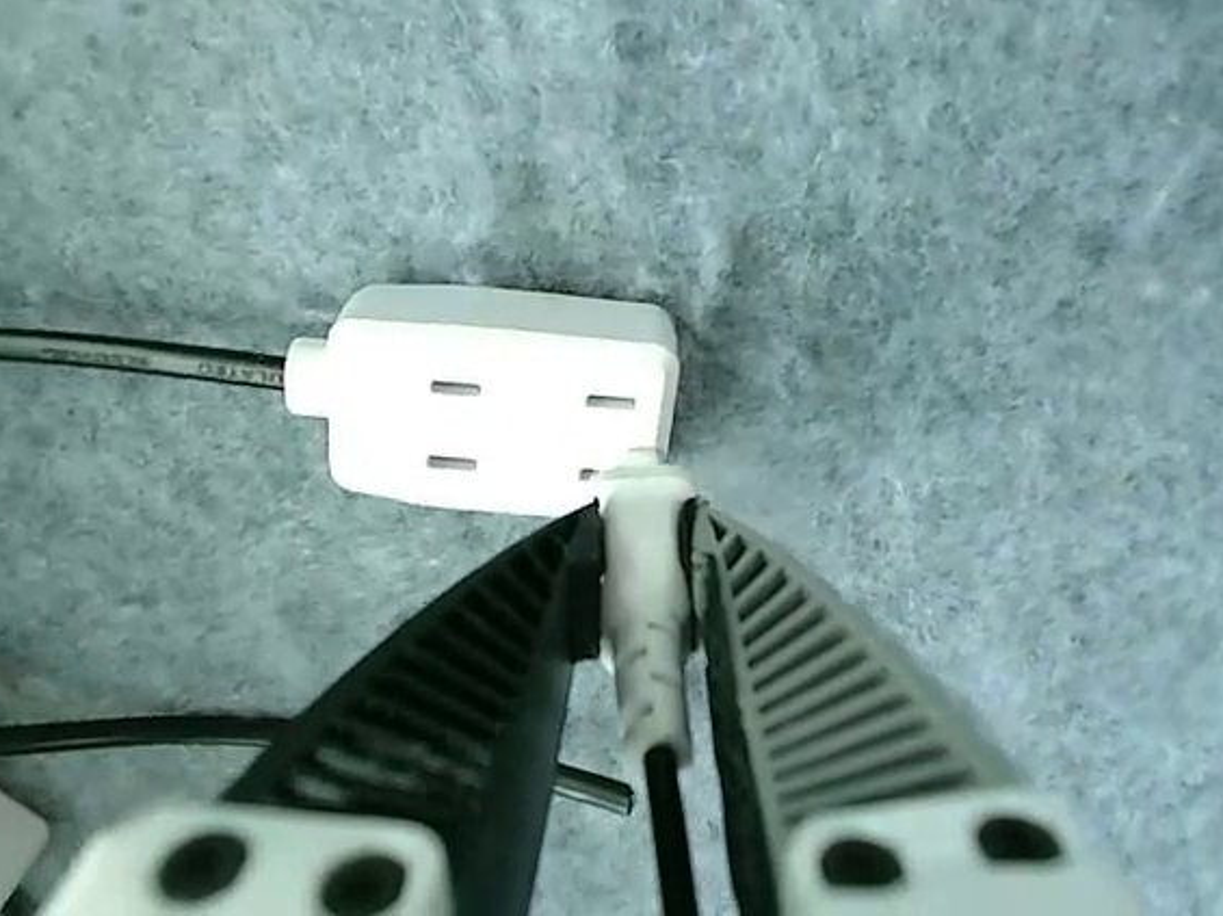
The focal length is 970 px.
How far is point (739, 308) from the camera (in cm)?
15.3
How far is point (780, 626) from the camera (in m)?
0.11
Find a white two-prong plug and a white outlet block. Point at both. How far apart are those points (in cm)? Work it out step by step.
White two-prong plug: pixel (643, 581), depth ≈ 12.7 cm
White outlet block: pixel (498, 408), depth ≈ 14.2 cm
Difference in the image plane ≈ 3.1 cm
Depth difference = 14.2 − 12.7 = 1.5 cm
Total distance = √(difference in the image plane² + depth difference²) = √(3.1² + 1.5²) = 3.4 cm
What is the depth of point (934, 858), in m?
0.07
